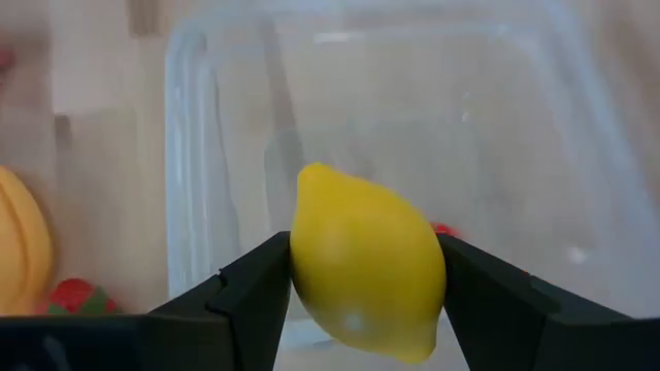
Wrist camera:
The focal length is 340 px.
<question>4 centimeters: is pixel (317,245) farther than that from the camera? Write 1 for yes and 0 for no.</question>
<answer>1</answer>
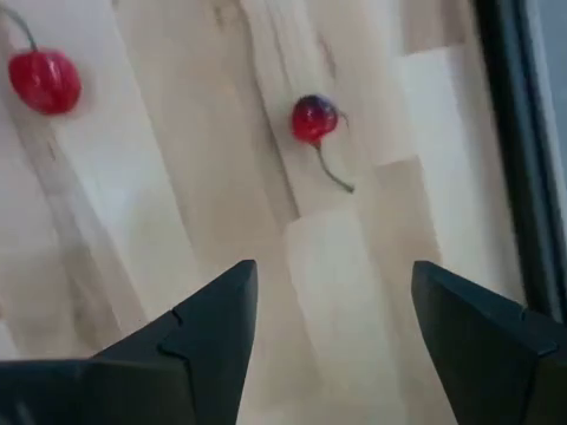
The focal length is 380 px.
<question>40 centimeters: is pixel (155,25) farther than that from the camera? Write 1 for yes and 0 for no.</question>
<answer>0</answer>
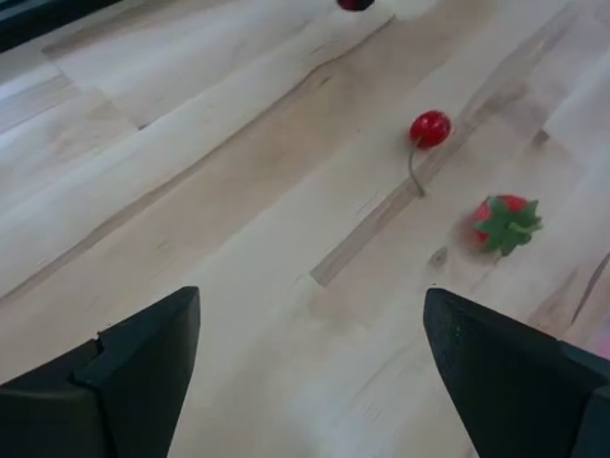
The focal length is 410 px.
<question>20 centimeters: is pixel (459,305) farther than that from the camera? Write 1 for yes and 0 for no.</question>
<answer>0</answer>
